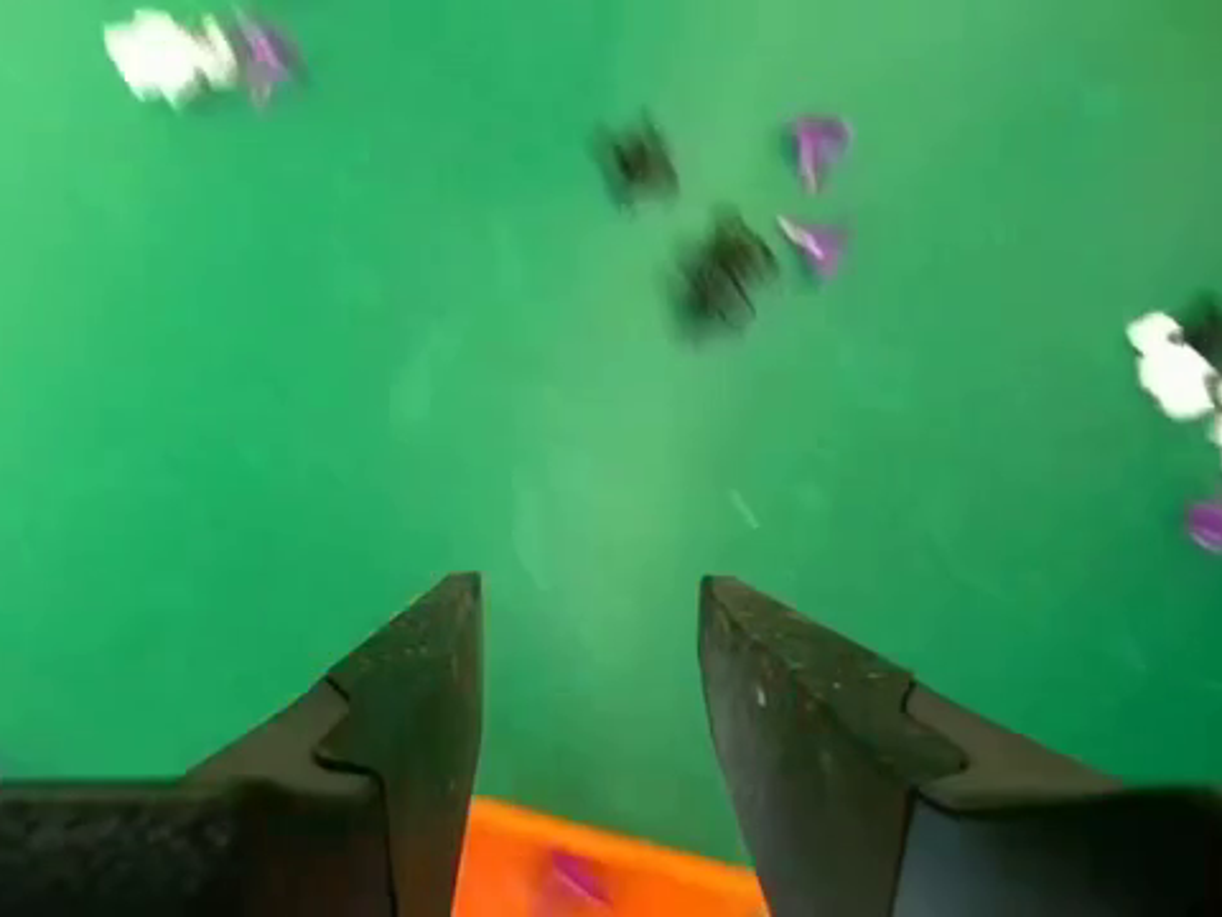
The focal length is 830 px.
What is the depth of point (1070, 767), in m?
0.061
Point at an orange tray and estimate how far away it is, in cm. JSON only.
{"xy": [548, 867], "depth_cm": 24.3}
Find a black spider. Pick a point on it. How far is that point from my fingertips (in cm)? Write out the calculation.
Where the fingertips would meet: at (595, 610), depth ≈ 11.0 cm
Black spider: at (640, 166), depth ≈ 28.7 cm
Ahead = object depth - fingertip depth = 28.7 - 11.0 = 17.7 cm
Right of the fingertips ≈ 3.2 cm
Down from the fingertips ≈ -12.3 cm
Total distance = sqrt(ahead^2 + right^2 + down^2) = sqrt(17.7^2 + 3.2^2 + (-12.3)^2) = 21.8 cm
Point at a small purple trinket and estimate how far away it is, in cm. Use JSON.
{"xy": [821, 131], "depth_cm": 29.7}
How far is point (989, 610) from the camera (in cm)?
27.7
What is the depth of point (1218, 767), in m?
0.278
